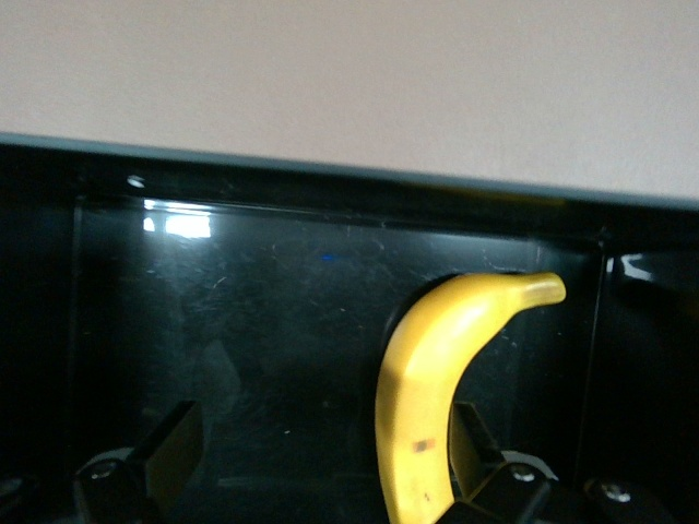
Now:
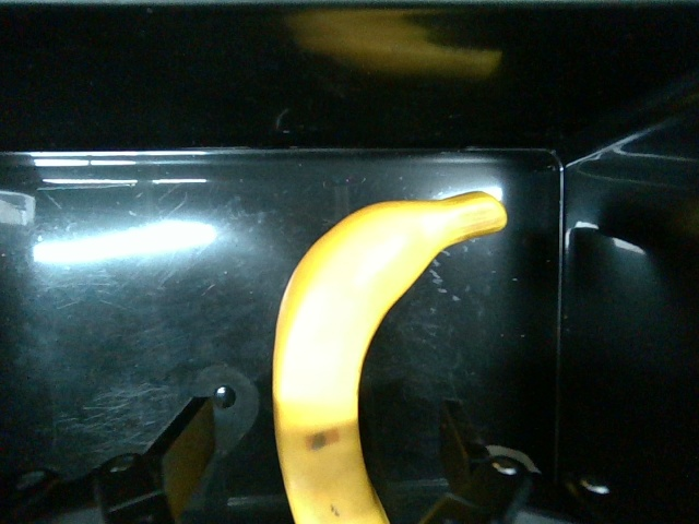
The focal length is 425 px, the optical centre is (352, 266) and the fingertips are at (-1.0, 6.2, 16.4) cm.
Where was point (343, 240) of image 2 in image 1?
[450, 303]
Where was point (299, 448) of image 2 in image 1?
[406, 450]
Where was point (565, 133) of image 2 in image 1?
[612, 236]
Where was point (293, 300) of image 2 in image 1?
[408, 343]
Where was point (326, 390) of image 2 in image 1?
[429, 411]
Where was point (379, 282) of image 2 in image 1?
[473, 335]
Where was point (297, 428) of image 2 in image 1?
[406, 436]
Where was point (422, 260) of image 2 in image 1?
[503, 320]
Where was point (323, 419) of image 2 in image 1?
[425, 431]
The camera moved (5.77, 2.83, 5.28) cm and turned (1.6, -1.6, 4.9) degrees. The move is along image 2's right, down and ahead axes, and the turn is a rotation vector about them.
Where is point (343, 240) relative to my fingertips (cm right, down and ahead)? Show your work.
Same point in image 1: (450, 303)
Lens distortion: small
With the camera's turn undone = (450, 303) rotated by (-1.6, 1.6, -4.9) degrees = (466, 306)
Parallax in x = 466 - 343 = 123 px
Pixels from centre = 466 - 352 = 114 px
Depth = (focal length × move right - pixels from centre × move ahead) / parallax = (425 × 5.77 - 114 × 5.28) / 123 = (2452.25 - 601.92) / 123 = 1850.33 / 123 = 15.0 cm
Right of the camera = (x - centre x) × depth / focal length = (343 - 352) × 15.0 / 425 = -0.3 cm
Down from the camera = (y - centre y) × depth / focal length = (240 - 266) × 15.0 / 425 = -0.9 cm
From the fingertips = (right, down, depth) - fingertips = (-0.3, -0.9, 15.0) - (-1.0, 6.2, 16.4) = (0.7, -7.1, -1.4) cm
Would the fingertips close on that exact spot? no
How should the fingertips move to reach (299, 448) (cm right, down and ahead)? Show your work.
Same point in image 1: (406, 450)
Lens distortion: small
With the camera's turn undone = (406, 450) rotated by (-1.6, 1.6, -4.9) degrees = (435, 459)
Parallax in x = 435 - 299 = 136 px
Pixels from centre = 435 - 352 = 83 px
Depth = (focal length × move right - pixels from centre × move ahead) / parallax = (425 × 5.77 - 83 × 5.28) / 136 = (2452.25 - 438.24) / 136 = 2014.01 / 136 = 14.8 cm
Right of the camera = (x - centre x) × depth / focal length = (299 - 352) × 14.8 / 425 = -1.8 cm
Down from the camera = (y - centre y) × depth / focal length = (448 - 266) × 14.8 / 425 = 6.3 cm
From the fingertips = (right, down, depth) - fingertips = (-1.8, 6.3, 14.8) - (-1.0, 6.2, 16.4) = (-0.8, 0.1, -1.6) cm
Would the fingertips close on that exact spot? yes
